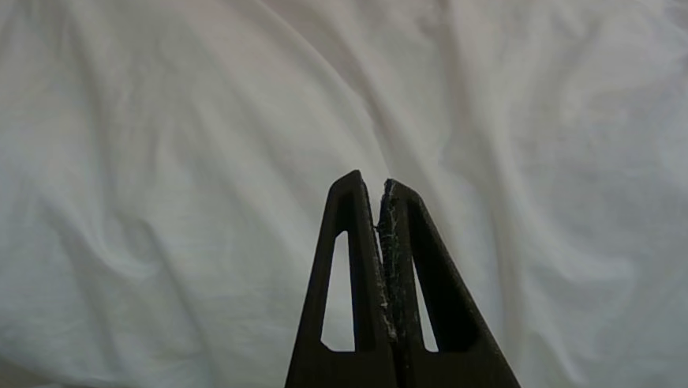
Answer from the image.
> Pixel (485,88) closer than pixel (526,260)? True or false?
false
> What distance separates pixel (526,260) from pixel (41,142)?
36.7 cm
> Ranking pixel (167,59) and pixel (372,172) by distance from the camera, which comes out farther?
pixel (167,59)
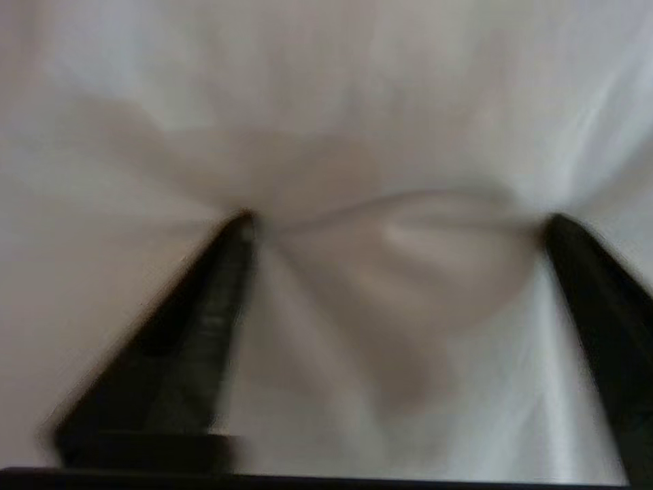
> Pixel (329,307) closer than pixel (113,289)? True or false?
true
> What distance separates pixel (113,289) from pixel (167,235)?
2.7 cm
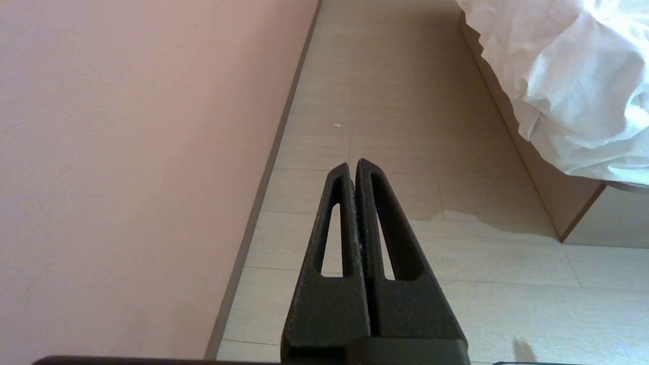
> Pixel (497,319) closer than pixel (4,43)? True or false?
false
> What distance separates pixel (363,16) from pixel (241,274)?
189.8 cm
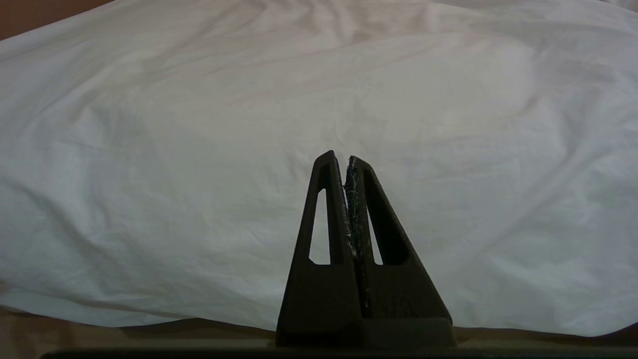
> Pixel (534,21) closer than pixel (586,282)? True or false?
false
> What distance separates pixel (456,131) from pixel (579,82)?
17.8 cm
